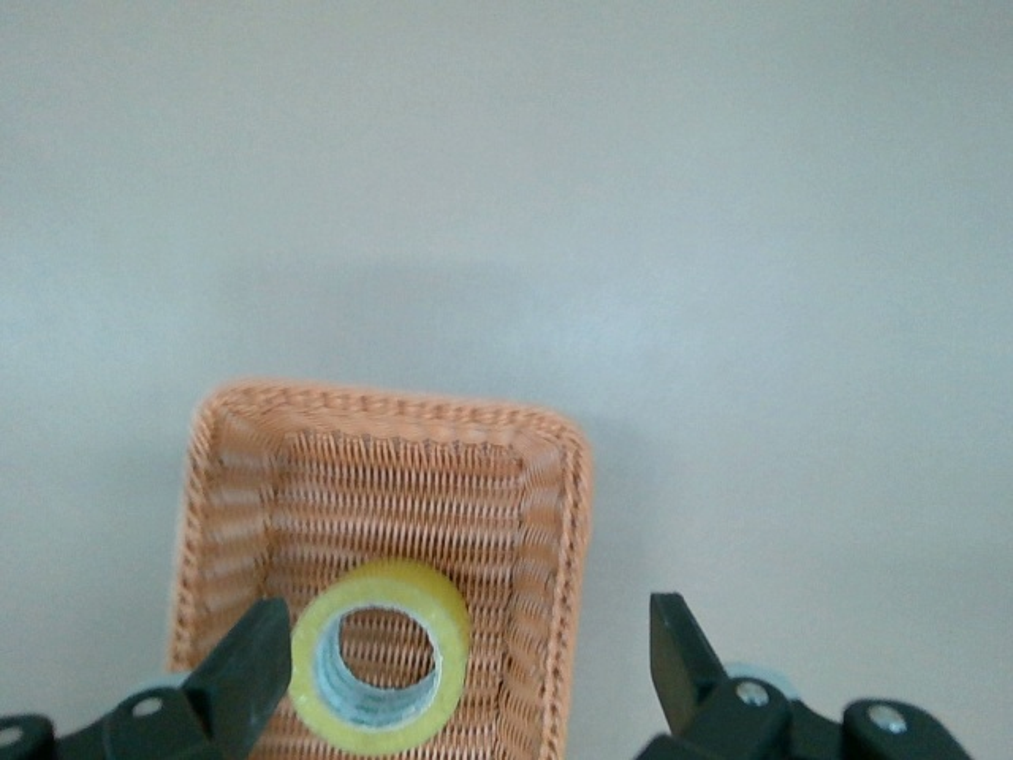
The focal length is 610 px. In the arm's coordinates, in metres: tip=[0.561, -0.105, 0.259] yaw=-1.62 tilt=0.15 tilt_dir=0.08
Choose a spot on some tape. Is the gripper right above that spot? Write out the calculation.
Tape: at (356, 716)
Spot straight below the gripper: (498, 481)
Gap right in the picture ~ -0.091 m
Gap up in the picture ~ -0.144 m
Picture right, in the arm's axes = (cos(yaw), sin(yaw)) = (cos(-1.62), sin(-1.62)) = (-0.049, -0.999)
Picture up, in the arm's axes = (-sin(yaw), cos(yaw)) = (0.999, -0.049)
Move = gap right * picture right + gap up * picture up = -0.091 * (-0.049, -0.999) + (-0.144) * (0.999, -0.049) = (-0.139, 0.098) m
New position = tip + move = (0.561, -0.105) + (-0.139, 0.098) = (0.422, -0.007) m
Distance to move = sqrt((-0.139)**2 + 0.098**2) = 0.170 m
Lined up (within 0.02 m)? 0.170 >= 0.02, so no
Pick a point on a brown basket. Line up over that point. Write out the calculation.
Brown basket: at (314, 482)
Spot straight below the gripper: (498, 481)
Gap right in the picture ~ -0.127 m
Gap up in the picture ~ 0.002 m
Picture right, in the arm's axes = (cos(yaw), sin(yaw)) = (cos(-1.62), sin(-1.62)) = (-0.049, -0.999)
Picture up, in the arm's axes = (-sin(yaw), cos(yaw)) = (0.999, -0.049)
Move = gap right * picture right + gap up * picture up = -0.127 * (-0.049, -0.999) + 0.002 * (0.999, -0.049) = (0.008, 0.127) m
New position = tip + move = (0.561, -0.105) + (0.008, 0.127) = (0.569, 0.022) m
Distance to move = sqrt(0.008**2 + 0.127**2) = 0.127 m
Lined up already (within 0.02 m)? 0.127 >= 0.02, so no
